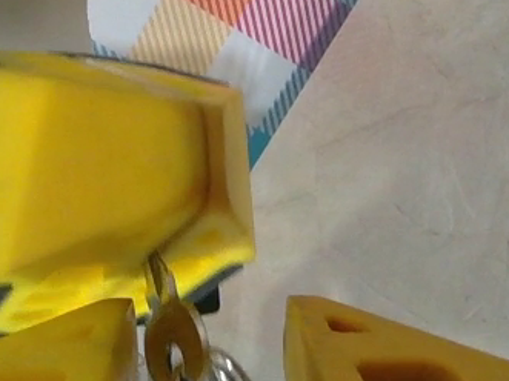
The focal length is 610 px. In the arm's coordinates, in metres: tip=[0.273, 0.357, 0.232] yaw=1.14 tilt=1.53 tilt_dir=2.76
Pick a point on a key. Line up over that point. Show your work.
Key: at (165, 344)
Where the gripper would land: (208, 329)
Offset right in the picture ≈ -0.004 m
Offset up in the picture ≈ -0.003 m
Picture right, in the arm's axes = (cos(yaw), sin(yaw)) = (cos(1.14), sin(1.14)) = (0.418, 0.909)
Picture up, in the arm's axes = (-sin(yaw), cos(yaw)) = (-0.909, 0.418)
Move = offset right * picture right + offset up * picture up = -0.004 * (0.418, 0.909) + (-0.003) * (-0.909, 0.418) = (0.001, -0.005) m
New position = tip + move = (0.273, 0.357) + (0.001, -0.005) = (0.274, 0.352) m
Length of the move = sqrt(0.001^2 + (-0.005)^2) = 0.005 m
Lined up before moving (within 0.02 m)? 0.005 < 0.02, so yes
